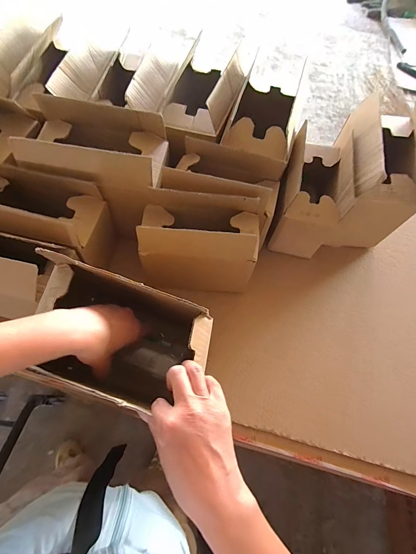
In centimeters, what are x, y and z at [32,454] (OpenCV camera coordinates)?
(-64.6, 65.5, 106.9)

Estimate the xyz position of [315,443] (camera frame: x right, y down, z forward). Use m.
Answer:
(0.178, 0.276, 0.480)

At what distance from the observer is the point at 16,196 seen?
23.93 inches

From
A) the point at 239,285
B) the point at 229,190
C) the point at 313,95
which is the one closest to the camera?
the point at 229,190

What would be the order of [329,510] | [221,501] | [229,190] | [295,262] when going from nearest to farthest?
1. [221,501]
2. [229,190]
3. [295,262]
4. [329,510]

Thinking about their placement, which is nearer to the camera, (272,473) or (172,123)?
(172,123)

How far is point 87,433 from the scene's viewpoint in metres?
1.12

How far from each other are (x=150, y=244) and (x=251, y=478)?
1067mm

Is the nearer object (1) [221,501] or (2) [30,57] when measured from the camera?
(1) [221,501]

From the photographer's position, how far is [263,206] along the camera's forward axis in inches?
20.10

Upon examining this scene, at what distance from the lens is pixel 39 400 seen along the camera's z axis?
3.391 ft

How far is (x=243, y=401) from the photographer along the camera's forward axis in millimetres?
510

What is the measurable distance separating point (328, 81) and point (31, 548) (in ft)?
9.40

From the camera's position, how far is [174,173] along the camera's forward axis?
505mm

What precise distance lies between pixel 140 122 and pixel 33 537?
60.5cm

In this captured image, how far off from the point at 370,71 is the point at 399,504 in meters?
2.66

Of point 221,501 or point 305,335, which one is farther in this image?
point 305,335

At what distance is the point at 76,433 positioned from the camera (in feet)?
3.65

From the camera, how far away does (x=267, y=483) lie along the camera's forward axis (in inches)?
43.86

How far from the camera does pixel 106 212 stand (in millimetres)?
530

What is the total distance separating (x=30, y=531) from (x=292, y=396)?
410 mm

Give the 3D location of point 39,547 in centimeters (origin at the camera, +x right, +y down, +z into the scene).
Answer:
(-19.0, 30.6, 32.7)

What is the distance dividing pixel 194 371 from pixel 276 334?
32.1 centimetres
